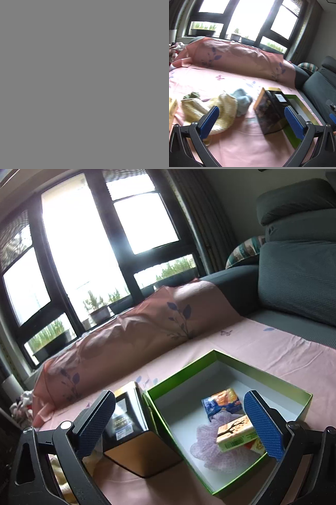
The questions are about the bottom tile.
farther from camera (the pink sheet located at (310, 360) vs the surface at (280, 335))	surface at (280, 335)
farther from camera (the surface at (252, 445) vs the green box located at (280, 383))	green box located at (280, 383)
farther from camera (the black-and-gold box located at (129, 427) vs the surface at (195, 228))	surface at (195, 228)
farther from camera (the surface at (128, 257) vs the surface at (214, 369))	surface at (128, 257)
